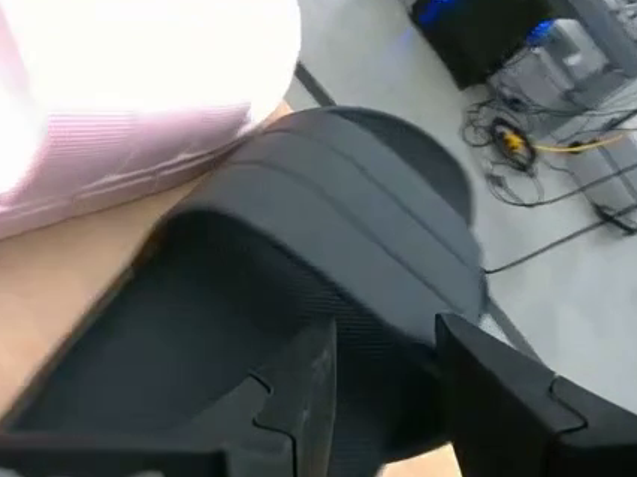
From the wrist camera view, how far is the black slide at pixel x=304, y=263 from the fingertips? About 2.4 centimeters.
